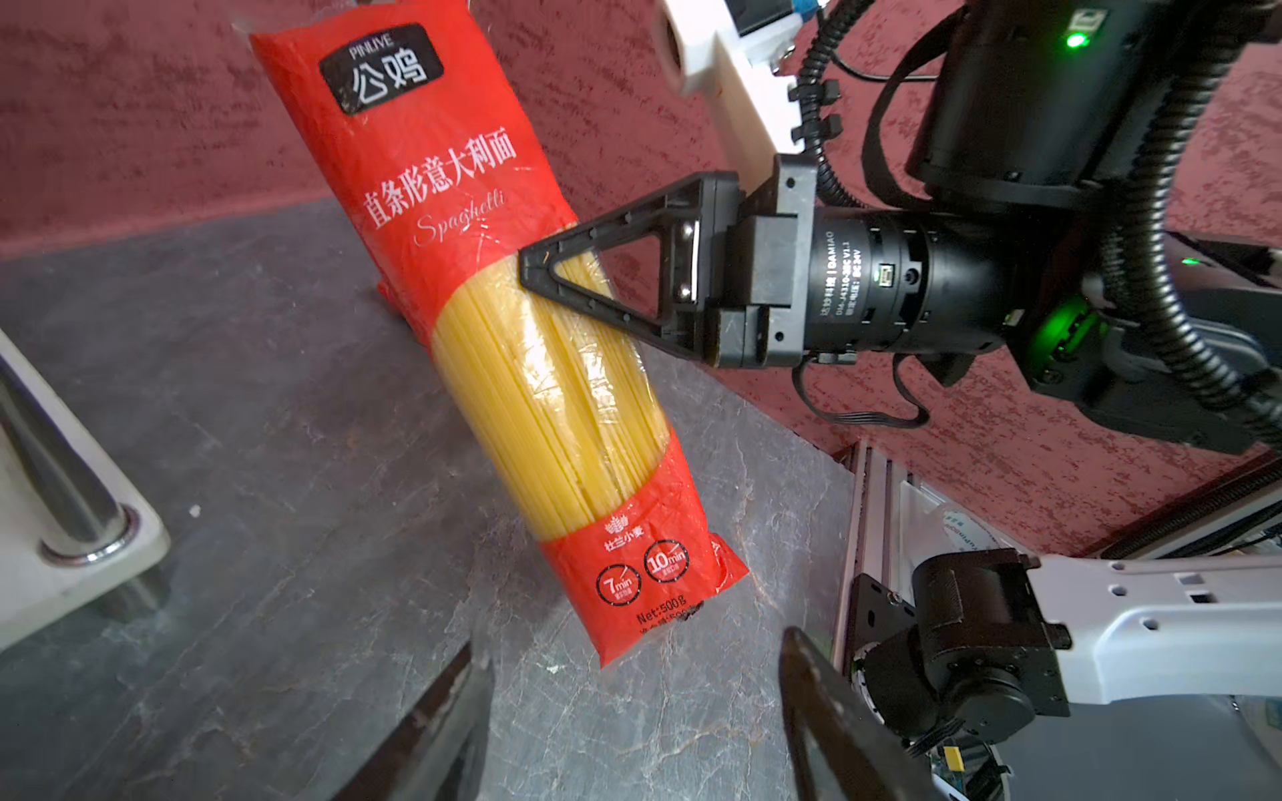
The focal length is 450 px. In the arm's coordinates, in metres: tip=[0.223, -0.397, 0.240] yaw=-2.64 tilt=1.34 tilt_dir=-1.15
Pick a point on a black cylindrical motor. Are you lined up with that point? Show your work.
Black cylindrical motor: pixel (867, 278)
Spot straight below the gripper: below the image
Offset right in the image ≈ 0.079 m
Offset up in the image ≈ 0.120 m
Image right, in the arm's axes = (cos(yaw), sin(yaw)) = (cos(-2.64), sin(-2.64)) = (-0.877, -0.481)
Image up, in the arm's axes = (-sin(yaw), cos(yaw)) = (0.481, -0.877)
Move = offset right × image right + offset up × image up = 0.079 × (-0.877, -0.481) + 0.120 × (0.481, -0.877) = (-0.012, -0.143) m
Goal = tip + move = (0.223, -0.397) + (-0.012, -0.143) = (0.211, -0.540) m
Length of the move = √((-0.012)² + (-0.143)²) = 0.144 m
Lined up (within 0.02 m)? 0.144 ≥ 0.02, so no
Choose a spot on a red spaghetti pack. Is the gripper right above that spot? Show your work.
Red spaghetti pack: pixel (513, 332)
Spot straight below the gripper: below the image
Offset right in the image ≈ -0.044 m
Offset up in the image ≈ 0.119 m
Image right, in the arm's axes = (cos(yaw), sin(yaw)) = (cos(-2.64), sin(-2.64)) = (-0.877, -0.481)
Image up, in the arm's axes = (-sin(yaw), cos(yaw)) = (0.481, -0.877)
Move = offset right × image right + offset up × image up = -0.044 × (-0.877, -0.481) + 0.119 × (0.481, -0.877) = (0.096, -0.083) m
Goal = tip + move = (0.223, -0.397) + (0.096, -0.083) = (0.319, -0.480) m
Length of the move = √(0.096² + (-0.083)²) = 0.127 m
Lined up (within 0.02 m)? 0.127 ≥ 0.02, so no
